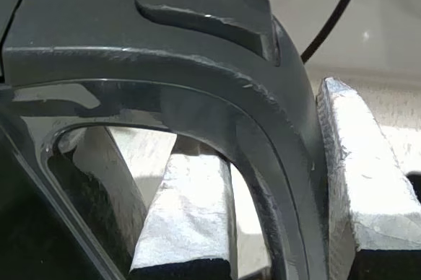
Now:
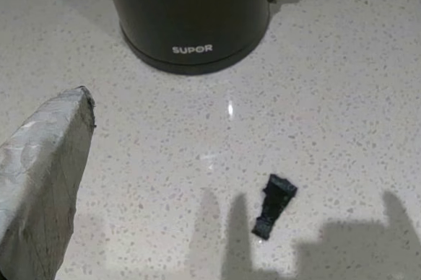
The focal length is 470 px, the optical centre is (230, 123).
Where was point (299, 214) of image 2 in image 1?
out of view
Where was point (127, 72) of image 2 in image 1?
out of view
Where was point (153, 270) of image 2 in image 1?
out of view
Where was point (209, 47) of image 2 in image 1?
out of view
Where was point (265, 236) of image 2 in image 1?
out of view
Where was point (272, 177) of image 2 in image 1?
out of view
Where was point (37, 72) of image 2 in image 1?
out of view
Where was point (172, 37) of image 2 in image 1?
out of view
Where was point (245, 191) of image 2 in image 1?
out of view
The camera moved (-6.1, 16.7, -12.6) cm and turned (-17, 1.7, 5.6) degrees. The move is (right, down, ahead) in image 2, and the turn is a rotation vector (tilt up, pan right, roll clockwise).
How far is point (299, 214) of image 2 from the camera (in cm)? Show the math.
In image 1: out of view, so can't triangulate
Depth by eye ~ 35.8 cm
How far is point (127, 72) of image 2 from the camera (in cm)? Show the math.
In image 1: out of view, so can't triangulate
Depth by eye ~ 42.1 cm
